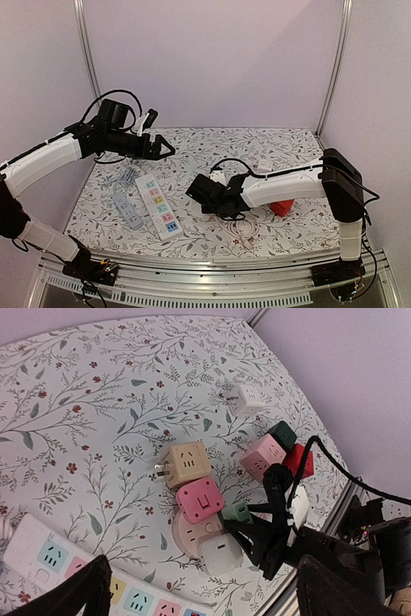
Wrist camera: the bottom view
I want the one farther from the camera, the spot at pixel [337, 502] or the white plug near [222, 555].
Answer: The spot at pixel [337, 502].
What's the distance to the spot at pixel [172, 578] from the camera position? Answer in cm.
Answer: 29.6 cm.
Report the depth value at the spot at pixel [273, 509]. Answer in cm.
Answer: 23.7 cm.
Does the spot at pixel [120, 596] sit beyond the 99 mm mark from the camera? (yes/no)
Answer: Yes.
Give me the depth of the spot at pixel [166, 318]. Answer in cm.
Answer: 51.3 cm.
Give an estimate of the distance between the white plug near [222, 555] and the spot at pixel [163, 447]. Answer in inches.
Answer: 7.9 in.
